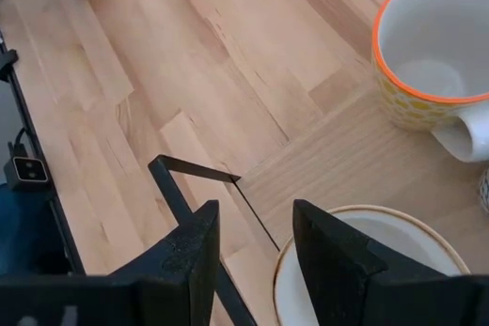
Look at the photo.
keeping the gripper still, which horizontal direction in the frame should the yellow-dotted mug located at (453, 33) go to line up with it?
Left.
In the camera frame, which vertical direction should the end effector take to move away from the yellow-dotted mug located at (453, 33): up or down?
Down.
